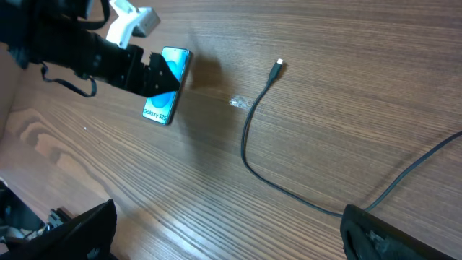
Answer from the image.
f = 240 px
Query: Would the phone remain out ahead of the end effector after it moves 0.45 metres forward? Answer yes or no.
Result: no
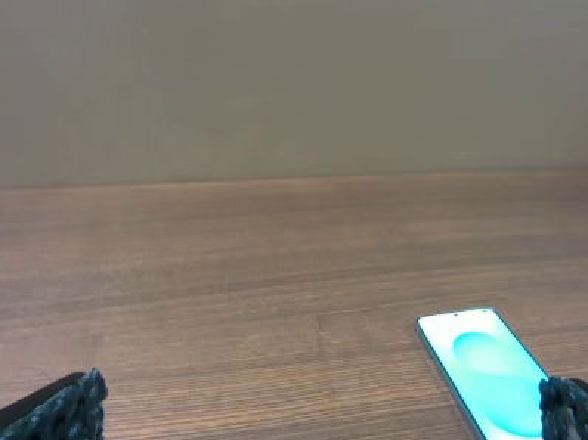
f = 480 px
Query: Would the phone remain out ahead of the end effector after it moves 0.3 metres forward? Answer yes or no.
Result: no
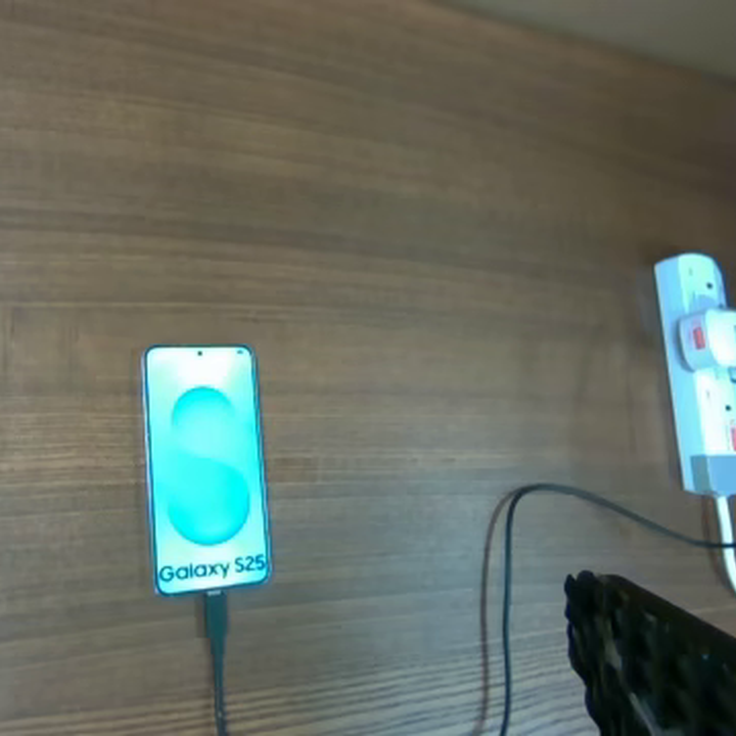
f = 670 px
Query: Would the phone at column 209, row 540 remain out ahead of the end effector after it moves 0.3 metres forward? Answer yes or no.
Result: no
